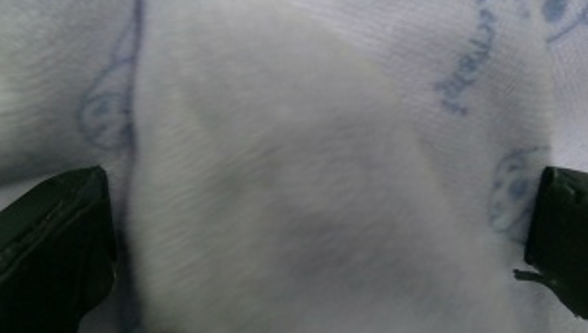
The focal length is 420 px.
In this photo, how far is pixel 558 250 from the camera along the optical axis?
0.282ft

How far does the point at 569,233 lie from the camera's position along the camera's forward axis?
0.083 metres

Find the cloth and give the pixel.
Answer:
(302,231)

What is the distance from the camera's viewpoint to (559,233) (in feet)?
0.280

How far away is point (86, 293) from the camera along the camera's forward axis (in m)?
0.077

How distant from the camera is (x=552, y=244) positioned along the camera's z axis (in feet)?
0.286
